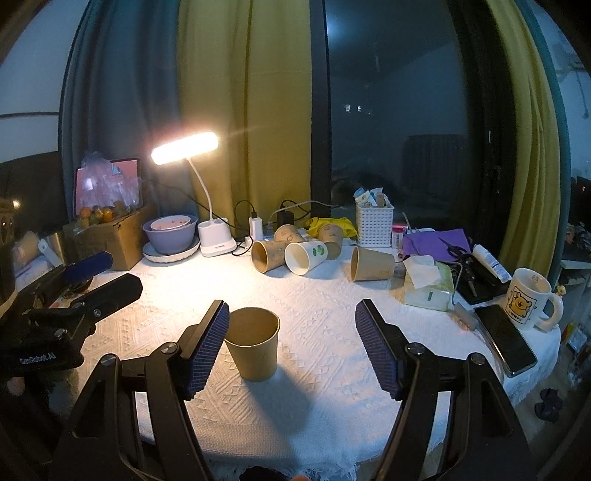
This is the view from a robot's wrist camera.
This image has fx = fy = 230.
Query: Please report the distance between the lens and the lit desk lamp seen at column 184, row 147.
A) 0.431 metres
B) 0.793 metres
Result: A
Query: Tell me the distance from the viewpoint to the purple bowl seen at column 170, row 231.
A) 2.003 metres
B) 1.284 metres
C) 0.528 metres
D) 0.824 metres
Result: C
Query: distance from the purple bowl seen at column 170, row 231 to the lit desk lamp seen at column 184, row 147?
A) 0.217 metres
B) 0.106 metres
Result: A
Query: From the camera, how far is the cardboard box seen at column 107, row 236?
A) 0.777 metres
B) 0.443 metres
Result: B
Query: the depth at point column 233, row 315?
A) 0.127 metres
B) 0.265 metres
Result: B
Query: the white basket seen at column 373, row 224 vs the tissue pack seen at column 428, row 285, which is further away
A) the tissue pack
B) the white basket
Result: B
Query: Let me know how far beyond point column 106, row 328 point column 407, row 101 sits along the viewing direction.
A) 0.639 metres
B) 1.174 metres
C) 0.347 metres
Result: C
Query: Estimate depth: point column 356, row 202.
A) 0.309 metres
B) 0.614 metres
Result: B
